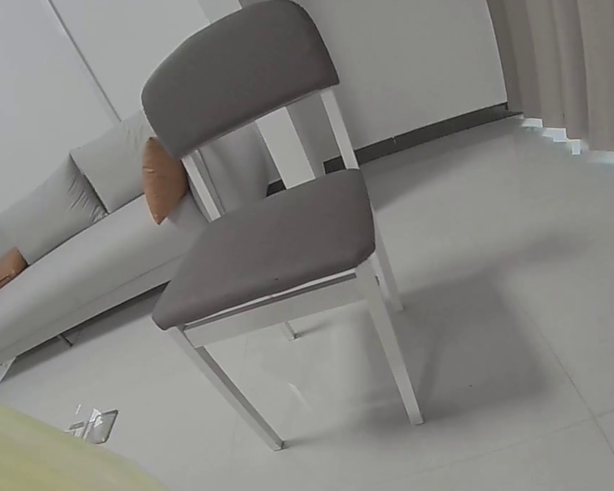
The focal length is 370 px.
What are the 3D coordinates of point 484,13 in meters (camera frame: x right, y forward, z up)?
(0.869, 1.693, 1.226)

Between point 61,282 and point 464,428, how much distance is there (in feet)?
5.556

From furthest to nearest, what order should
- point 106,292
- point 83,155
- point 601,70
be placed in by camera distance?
point 83,155
point 106,292
point 601,70

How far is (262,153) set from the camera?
2003mm

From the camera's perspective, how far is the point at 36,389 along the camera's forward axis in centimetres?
156.1

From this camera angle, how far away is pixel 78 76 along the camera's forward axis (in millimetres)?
1848

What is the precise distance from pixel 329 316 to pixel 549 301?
61.5 centimetres

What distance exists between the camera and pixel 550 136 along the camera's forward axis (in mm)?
1592

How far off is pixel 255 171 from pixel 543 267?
1303 mm

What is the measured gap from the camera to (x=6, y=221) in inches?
75.64

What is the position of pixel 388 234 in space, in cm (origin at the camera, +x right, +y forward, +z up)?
(29.6, 135.7, 4.4)

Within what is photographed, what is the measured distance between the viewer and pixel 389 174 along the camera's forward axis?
184.0cm

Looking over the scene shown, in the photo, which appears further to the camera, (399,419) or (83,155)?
(83,155)

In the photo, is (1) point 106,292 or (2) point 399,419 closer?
(2) point 399,419

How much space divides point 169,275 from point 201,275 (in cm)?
100.9

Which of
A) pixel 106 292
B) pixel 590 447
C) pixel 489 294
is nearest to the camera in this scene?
pixel 590 447

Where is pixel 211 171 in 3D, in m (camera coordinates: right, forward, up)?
(-0.333, 1.306, 0.263)

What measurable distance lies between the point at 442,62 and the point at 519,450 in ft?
6.141

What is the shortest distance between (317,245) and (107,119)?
1.958 meters

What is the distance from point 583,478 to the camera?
44.3cm

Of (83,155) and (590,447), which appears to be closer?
(590,447)

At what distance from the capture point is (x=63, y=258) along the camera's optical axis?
1601mm

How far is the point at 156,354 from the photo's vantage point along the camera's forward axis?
4.328 feet
